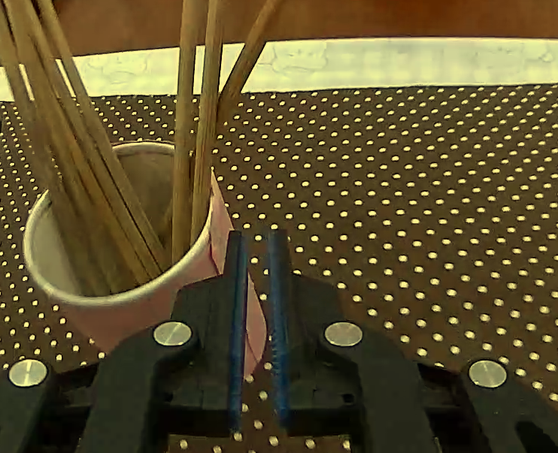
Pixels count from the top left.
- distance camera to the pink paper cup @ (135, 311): 12.4 centimeters
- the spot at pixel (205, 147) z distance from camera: 14.3 centimeters
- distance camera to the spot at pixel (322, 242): 23.9 centimeters
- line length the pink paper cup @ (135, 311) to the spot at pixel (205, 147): 5.6 centimeters
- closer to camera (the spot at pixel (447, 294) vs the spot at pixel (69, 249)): the spot at pixel (69, 249)
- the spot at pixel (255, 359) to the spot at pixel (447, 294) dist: 9.4 centimeters
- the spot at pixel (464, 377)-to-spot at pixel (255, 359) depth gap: 14.0 centimeters
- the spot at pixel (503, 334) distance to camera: 19.8 centimeters
